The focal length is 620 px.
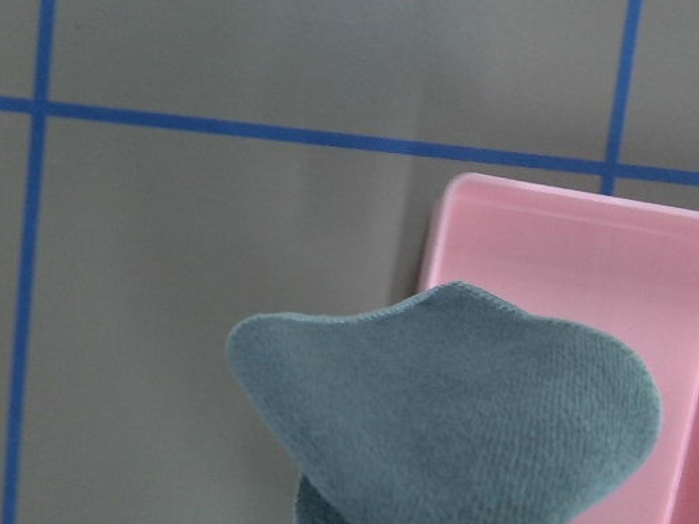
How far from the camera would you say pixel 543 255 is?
44.8cm

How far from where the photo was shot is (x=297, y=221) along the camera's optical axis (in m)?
0.445

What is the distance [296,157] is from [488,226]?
0.146 meters

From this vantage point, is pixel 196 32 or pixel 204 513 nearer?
pixel 196 32

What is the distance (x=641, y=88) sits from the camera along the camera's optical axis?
441mm

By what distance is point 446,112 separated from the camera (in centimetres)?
44.0

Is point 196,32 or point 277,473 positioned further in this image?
point 277,473

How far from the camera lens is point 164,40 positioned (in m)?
0.432

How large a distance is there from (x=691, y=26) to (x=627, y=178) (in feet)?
0.386

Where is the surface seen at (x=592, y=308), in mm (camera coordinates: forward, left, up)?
(452, -180, -34)

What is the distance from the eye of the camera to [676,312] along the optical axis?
454 millimetres

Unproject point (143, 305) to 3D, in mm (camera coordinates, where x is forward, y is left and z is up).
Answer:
(448, 146, -31)

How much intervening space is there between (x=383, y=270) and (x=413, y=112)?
0.115 m

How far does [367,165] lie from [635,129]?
0.197m

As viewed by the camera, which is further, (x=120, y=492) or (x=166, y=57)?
(x=120, y=492)

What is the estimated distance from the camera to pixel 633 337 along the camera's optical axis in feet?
1.495

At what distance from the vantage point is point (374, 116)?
1.440 ft

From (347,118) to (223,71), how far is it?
9.1 centimetres

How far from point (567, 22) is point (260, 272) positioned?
0.282m

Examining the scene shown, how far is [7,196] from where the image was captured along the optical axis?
43.9 cm

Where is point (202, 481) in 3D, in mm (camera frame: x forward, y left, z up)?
(461, 108, -161)
